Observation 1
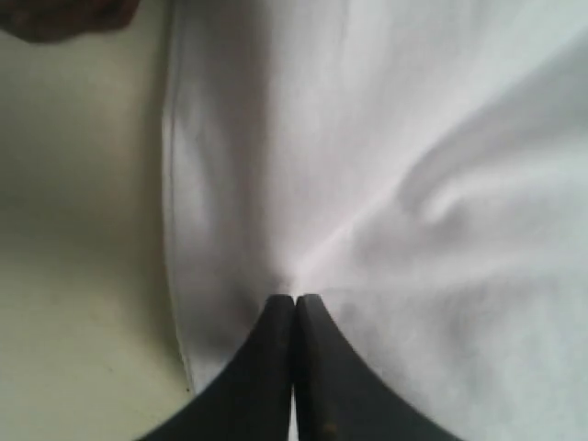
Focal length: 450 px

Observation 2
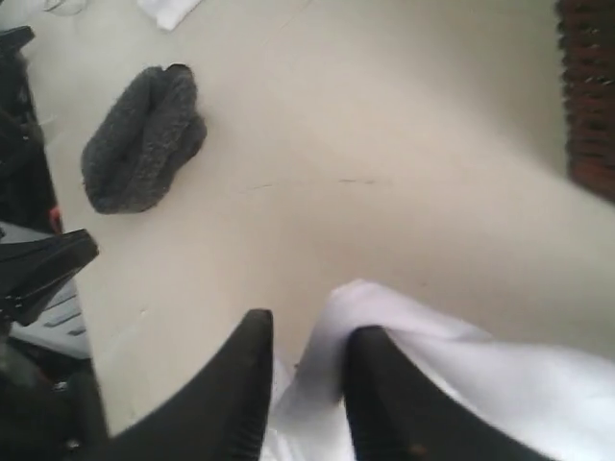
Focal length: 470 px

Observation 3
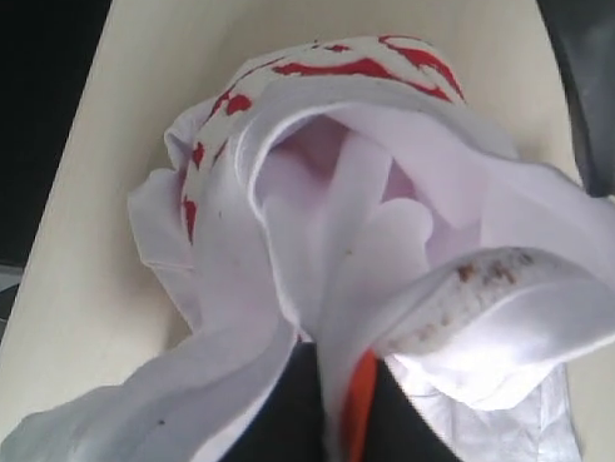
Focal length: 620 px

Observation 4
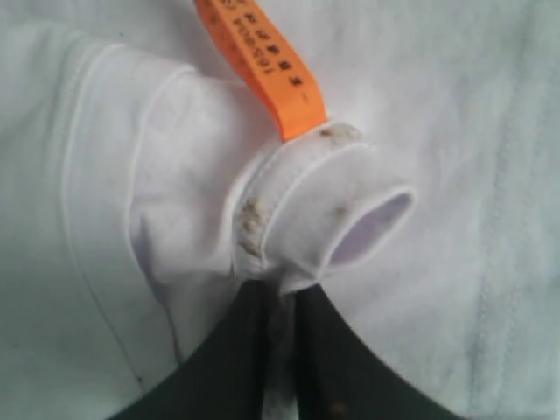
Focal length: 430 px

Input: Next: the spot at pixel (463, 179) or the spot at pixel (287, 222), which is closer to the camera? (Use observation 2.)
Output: the spot at pixel (463, 179)
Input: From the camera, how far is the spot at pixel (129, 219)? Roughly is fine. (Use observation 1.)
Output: about 130 mm
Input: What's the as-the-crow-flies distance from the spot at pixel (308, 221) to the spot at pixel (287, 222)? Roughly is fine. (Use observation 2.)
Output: about 27 mm
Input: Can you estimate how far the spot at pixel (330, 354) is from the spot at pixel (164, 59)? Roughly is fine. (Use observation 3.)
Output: about 276 mm
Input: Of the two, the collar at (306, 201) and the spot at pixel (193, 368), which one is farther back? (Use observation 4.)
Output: the collar at (306, 201)
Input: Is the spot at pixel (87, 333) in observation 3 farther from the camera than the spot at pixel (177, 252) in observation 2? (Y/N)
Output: N
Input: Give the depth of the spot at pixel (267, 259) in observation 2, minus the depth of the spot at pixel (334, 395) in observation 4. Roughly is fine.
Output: 438 mm
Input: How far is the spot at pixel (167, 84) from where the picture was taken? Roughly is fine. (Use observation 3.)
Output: about 347 mm
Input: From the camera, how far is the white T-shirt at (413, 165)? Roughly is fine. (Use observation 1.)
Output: about 122 mm
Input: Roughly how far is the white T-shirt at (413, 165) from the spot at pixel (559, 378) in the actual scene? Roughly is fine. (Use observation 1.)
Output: about 72 mm
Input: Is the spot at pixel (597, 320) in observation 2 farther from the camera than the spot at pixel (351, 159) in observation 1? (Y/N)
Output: Y
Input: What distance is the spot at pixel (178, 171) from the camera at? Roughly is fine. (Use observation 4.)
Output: about 125 mm
